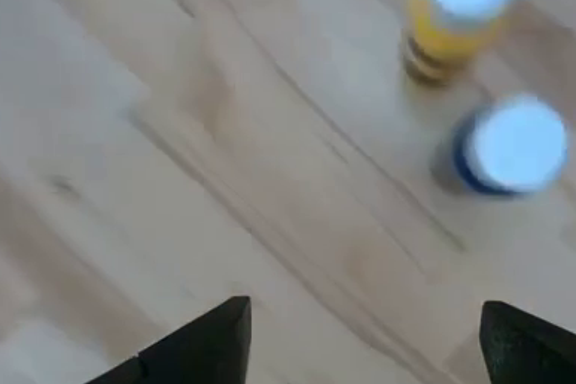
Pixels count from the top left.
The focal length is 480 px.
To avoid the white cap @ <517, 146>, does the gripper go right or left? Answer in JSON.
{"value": "left"}
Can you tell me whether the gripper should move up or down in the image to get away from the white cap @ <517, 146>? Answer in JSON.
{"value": "down"}
